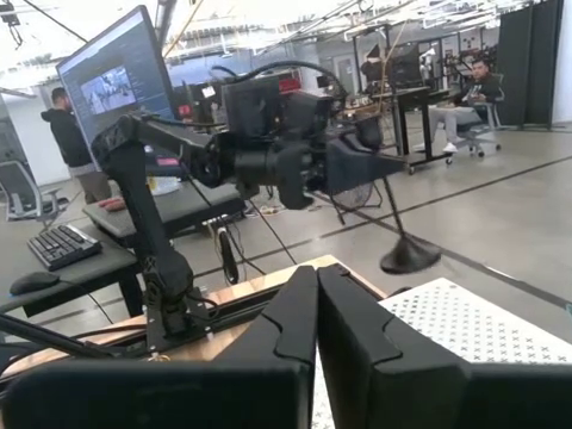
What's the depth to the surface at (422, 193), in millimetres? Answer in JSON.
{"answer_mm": 4040}

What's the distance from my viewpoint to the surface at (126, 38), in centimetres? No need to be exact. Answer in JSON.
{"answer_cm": 103}

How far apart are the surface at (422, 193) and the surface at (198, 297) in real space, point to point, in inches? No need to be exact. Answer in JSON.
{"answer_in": 142}

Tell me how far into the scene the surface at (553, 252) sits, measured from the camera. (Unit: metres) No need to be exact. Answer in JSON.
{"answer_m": 2.52}

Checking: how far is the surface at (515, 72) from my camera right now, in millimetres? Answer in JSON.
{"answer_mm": 5413}

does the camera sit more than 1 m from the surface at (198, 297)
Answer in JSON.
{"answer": false}

